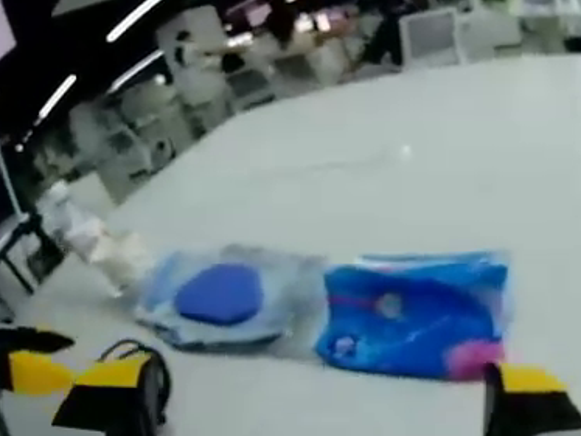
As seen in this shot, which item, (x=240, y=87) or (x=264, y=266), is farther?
(x=240, y=87)

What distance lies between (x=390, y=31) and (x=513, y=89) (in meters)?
1.63

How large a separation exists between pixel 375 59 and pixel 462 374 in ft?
7.68

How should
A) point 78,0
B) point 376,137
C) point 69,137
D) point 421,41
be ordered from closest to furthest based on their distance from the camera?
1. point 376,137
2. point 421,41
3. point 78,0
4. point 69,137

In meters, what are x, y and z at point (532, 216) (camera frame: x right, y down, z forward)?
(0.221, -0.002, 0.245)

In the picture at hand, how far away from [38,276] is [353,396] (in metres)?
2.07

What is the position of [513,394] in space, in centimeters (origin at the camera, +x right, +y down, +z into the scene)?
(6.1, 5.0, 6.6)

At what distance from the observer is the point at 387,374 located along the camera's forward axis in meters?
0.19

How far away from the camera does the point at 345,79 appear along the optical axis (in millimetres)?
2260

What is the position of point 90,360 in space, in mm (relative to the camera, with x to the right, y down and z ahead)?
(-244, 170, 317)

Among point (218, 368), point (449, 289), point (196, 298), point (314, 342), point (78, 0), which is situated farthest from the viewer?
point (78, 0)

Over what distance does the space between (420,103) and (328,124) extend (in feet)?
0.66

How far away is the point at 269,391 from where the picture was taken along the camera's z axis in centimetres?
21.5

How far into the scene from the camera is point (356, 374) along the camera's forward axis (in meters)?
0.20

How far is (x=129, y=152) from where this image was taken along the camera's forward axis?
3.16m

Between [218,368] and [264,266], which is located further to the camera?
[264,266]

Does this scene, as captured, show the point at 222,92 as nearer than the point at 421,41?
No

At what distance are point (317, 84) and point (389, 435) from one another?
94.64 inches

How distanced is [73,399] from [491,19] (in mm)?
3628

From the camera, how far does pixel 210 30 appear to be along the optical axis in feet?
14.01

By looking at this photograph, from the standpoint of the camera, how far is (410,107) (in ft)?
1.97

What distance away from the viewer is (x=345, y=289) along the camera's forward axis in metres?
0.23

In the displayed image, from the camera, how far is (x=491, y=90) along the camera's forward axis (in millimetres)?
539
